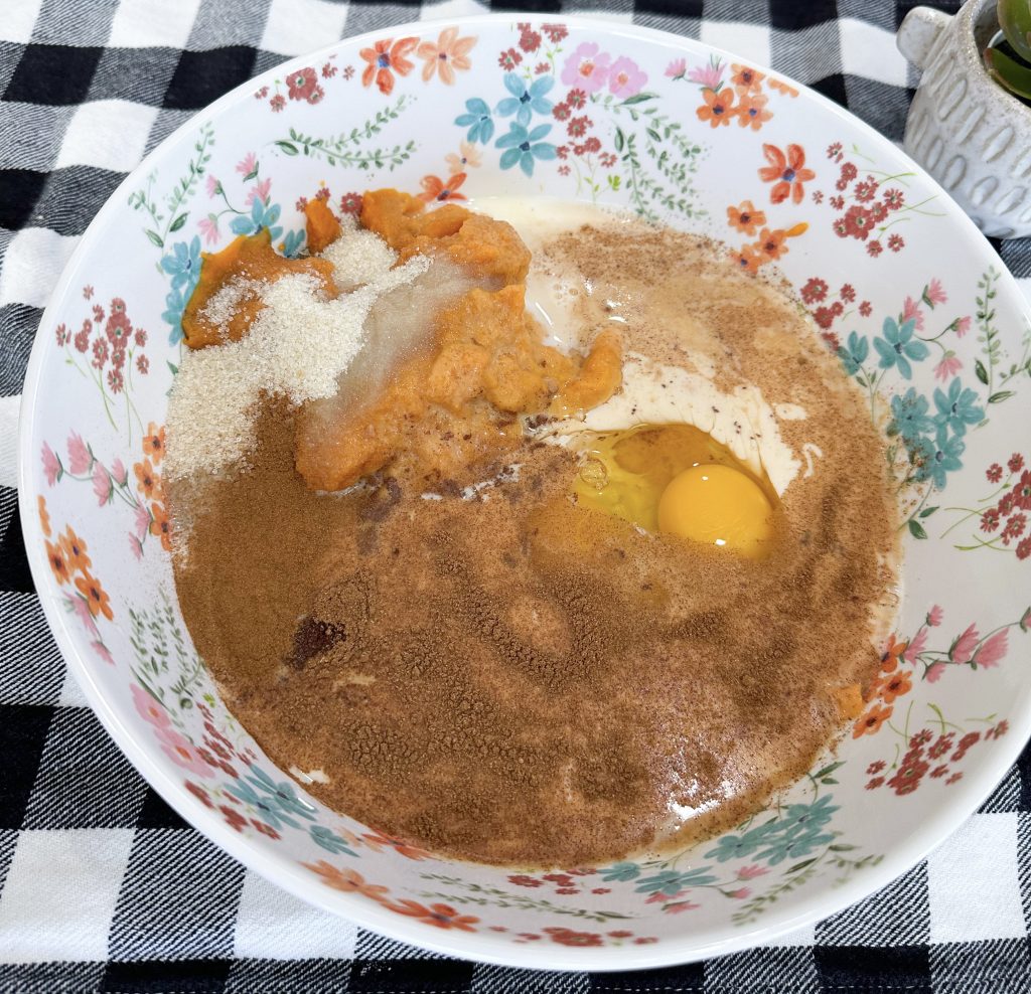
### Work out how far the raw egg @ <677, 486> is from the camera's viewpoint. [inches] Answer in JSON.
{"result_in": 14.4}

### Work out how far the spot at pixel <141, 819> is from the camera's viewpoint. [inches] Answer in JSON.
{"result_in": 12.5}

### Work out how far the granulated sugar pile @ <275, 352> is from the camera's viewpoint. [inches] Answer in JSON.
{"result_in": 14.2}

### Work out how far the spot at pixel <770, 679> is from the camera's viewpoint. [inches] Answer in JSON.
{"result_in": 13.1}

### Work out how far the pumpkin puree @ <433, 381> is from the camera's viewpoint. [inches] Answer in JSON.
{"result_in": 14.0}

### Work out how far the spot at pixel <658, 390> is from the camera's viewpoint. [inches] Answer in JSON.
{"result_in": 15.0}

